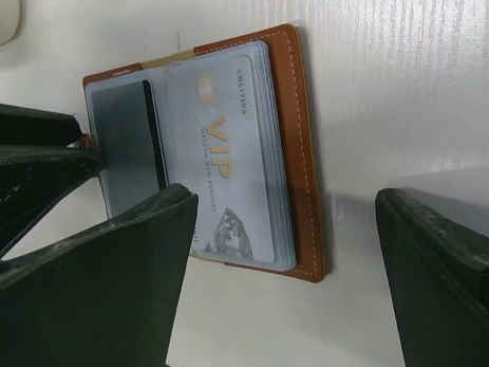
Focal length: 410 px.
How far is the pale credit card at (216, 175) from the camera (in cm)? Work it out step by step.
True size ≈ 8.7 cm
Opposite edges: (202, 57), (226, 256)
Size in the image = √((226 − 202)² + (256 − 57)²) = 200 px
Depth = focal length × true size / size in the image = 410 × 8.7 / 200 = 17.8 cm
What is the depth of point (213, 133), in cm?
17.5
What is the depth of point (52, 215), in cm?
29.0
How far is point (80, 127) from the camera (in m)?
0.25
